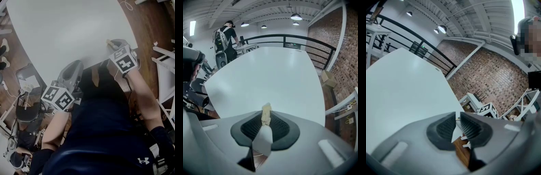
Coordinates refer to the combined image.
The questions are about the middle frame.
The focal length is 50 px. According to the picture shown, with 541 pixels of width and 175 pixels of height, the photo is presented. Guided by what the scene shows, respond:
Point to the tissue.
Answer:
(266, 114)

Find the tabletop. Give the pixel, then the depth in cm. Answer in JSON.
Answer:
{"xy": [271, 79], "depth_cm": 18.1}

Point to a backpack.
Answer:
(220, 42)

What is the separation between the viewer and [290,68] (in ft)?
0.726

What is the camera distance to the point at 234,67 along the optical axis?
263 millimetres

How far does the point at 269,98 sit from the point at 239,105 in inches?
3.25

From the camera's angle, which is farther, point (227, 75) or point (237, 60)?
point (237, 60)

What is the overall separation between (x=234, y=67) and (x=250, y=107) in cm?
28.8

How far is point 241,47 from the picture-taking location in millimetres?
1076

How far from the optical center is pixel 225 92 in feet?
0.480

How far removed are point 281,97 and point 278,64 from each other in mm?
180

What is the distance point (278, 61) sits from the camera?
0.269 metres

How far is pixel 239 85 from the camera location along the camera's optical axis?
6.52 inches

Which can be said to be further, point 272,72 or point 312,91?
point 272,72

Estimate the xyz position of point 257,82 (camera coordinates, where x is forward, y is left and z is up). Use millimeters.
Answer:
(170, 43, 16)

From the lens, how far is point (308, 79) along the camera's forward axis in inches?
6.87

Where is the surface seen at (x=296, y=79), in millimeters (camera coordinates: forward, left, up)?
(174, -94, 27)

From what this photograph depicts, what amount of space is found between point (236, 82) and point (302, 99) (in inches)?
8.86

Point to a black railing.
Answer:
(295,37)

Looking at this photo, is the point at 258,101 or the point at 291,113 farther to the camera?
the point at 258,101

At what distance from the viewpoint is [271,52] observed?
402 millimetres
